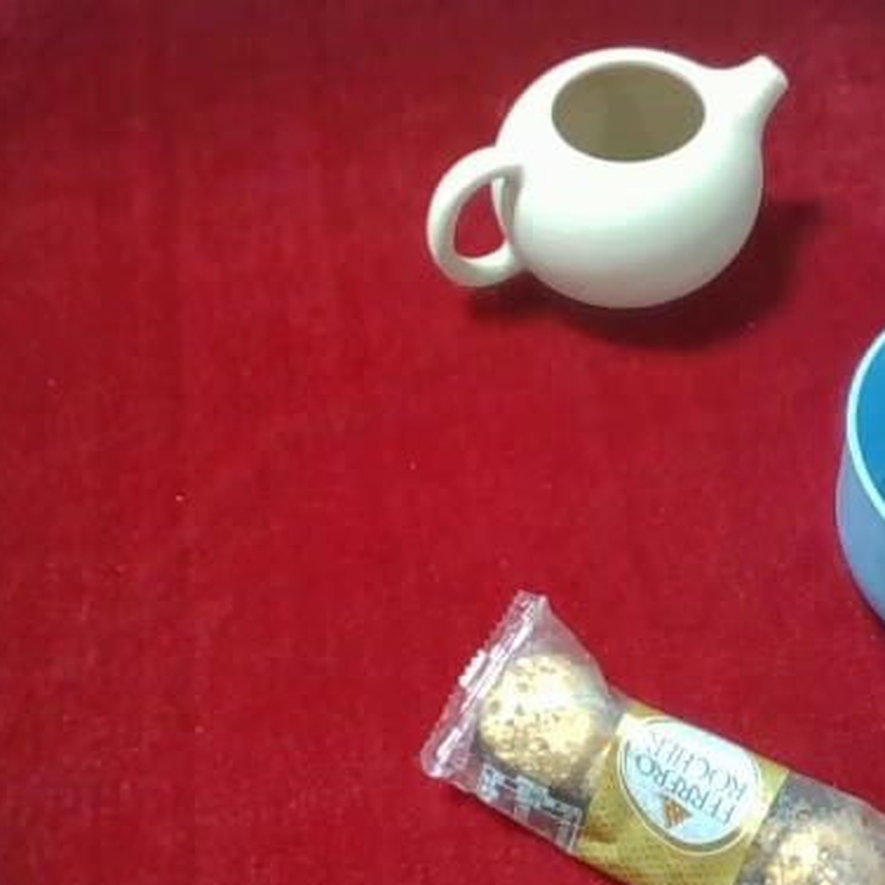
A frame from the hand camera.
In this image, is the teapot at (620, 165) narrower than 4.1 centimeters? nope
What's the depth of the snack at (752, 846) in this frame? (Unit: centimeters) 34.2
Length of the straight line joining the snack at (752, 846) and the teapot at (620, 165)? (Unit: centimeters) 21.1
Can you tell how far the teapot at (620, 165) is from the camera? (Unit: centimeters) 43.5
